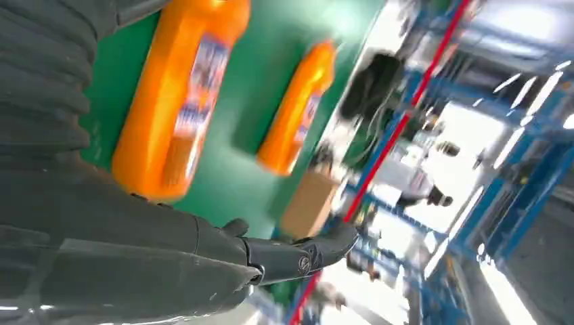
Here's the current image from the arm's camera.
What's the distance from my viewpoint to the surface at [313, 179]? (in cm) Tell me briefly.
About 99.9 cm from the camera.

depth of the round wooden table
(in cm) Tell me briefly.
This photo doesn't show any round wooden table.

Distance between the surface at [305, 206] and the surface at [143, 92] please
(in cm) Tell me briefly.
76.9 cm

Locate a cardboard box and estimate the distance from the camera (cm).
[307, 203], 99.7 cm

